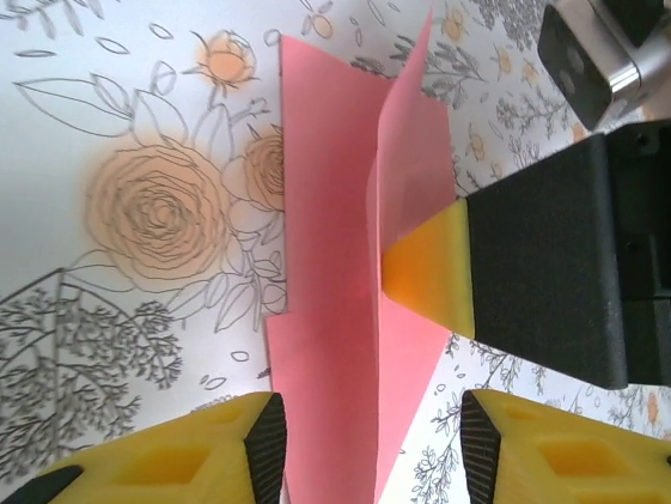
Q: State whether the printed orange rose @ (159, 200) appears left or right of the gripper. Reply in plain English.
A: Left, no doubt.
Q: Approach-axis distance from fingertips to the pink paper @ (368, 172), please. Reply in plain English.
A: The pink paper @ (368, 172): 108 mm.
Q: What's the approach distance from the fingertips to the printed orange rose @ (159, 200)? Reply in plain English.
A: About 52 mm, forward only.
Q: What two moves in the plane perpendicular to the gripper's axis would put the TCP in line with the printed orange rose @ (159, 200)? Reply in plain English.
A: Shift 59 mm left and 25 mm up.
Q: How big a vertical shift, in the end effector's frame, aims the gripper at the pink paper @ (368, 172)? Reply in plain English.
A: Should be 15 mm up.
